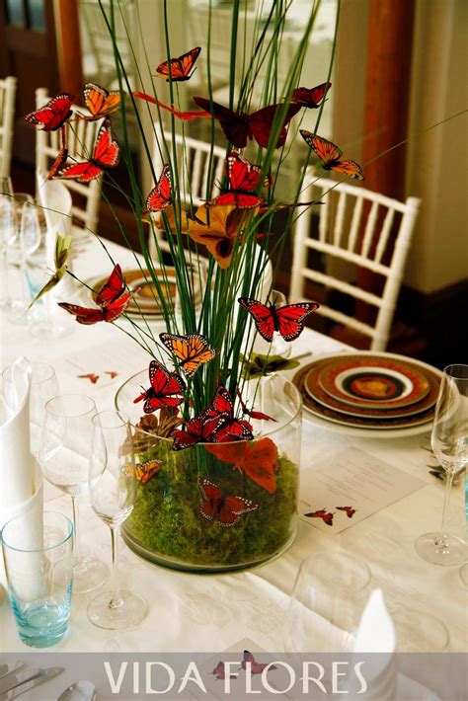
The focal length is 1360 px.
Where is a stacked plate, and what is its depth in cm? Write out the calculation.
Pixel: (370, 392)
Edge pixels: (295, 384), (435, 398)
Apparent span = sqrt((435 - 295)^2 + (398 - 384)^2) = 141 px
True span ≈ 22.0 cm
Depth = focal length * true span / apparent span = 1360 * 22.0 / 141 = 212.2 cm
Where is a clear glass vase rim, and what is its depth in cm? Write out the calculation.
Pixel: (224, 442)
Edge pixels: (117, 411), (299, 415)
Apparent span = sqrt((299 - 117)^2 + (415 - 411)^2) = 182 px
True span ≈ 23.0 cm
Depth = focal length * true span / apparent span = 1360 * 23.0 / 182 = 171.9 cm
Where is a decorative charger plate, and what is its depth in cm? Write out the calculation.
Pixel: (363, 424)
Edge pixels: (302, 398), (432, 418)
Apparent span = sqrt((432 - 302)^2 + (418 - 398)^2) = 132 px
True span ≈ 19.7 cm
Depth = focal length * true span / apparent span = 1360 * 19.7 / 132 = 203.0 cm
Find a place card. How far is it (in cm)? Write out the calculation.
Pixel: (350, 489)
Edge pixels: (299, 502), (422, 480)
Apparent span = sqrt((422 - 299)^2 + (502 - 480)^2) = 125 px
True span ≈ 17.5 cm
Depth = focal length * true span / apparent span = 1360 * 17.5 / 125 = 190.4 cm
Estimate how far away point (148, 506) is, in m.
1.734
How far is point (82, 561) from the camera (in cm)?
178.0
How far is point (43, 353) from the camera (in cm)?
231.1
